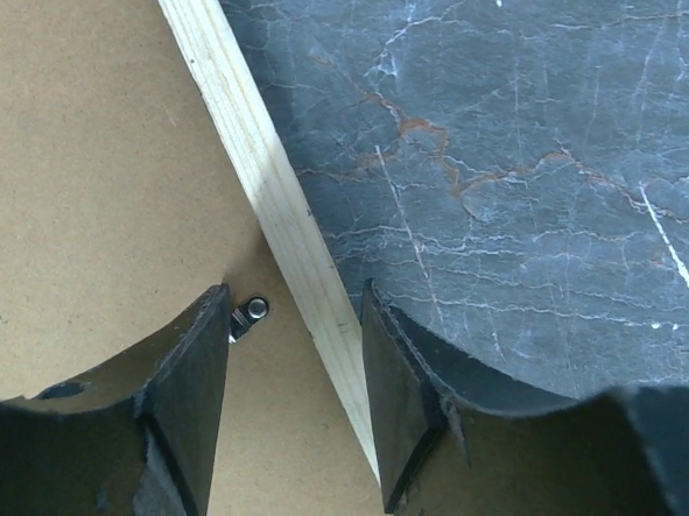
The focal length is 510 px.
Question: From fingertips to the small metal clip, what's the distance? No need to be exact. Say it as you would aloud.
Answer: Two centimetres

